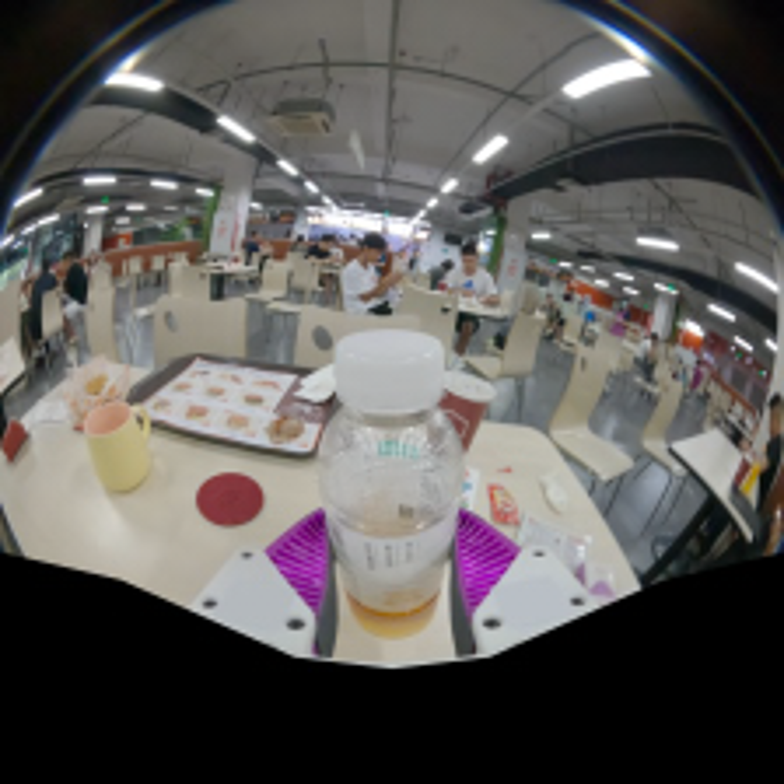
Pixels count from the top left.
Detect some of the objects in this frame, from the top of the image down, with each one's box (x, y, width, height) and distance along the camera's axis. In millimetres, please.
beige chair: [150, 256, 18, 31], 4885 mm
beige chair: [290, 259, 32, 45], 3715 mm
beige chair: [175, 266, 35, 35], 1842 mm
beige chair: [396, 284, 62, 76], 1744 mm
beige chair: [154, 294, 94, 74], 754 mm
beige chair: [294, 304, 126, 64], 800 mm
beige chair: [466, 312, 73, 101], 1884 mm
beige chair: [550, 346, 84, 144], 1345 mm
brown serving tray: [126, 354, 214, 104], 529 mm
red paper cup: [441, 371, 56, 81], 432 mm
red round coaster: [196, 472, 70, 53], 323 mm
red snack packet: [486, 483, 32, 42], 398 mm

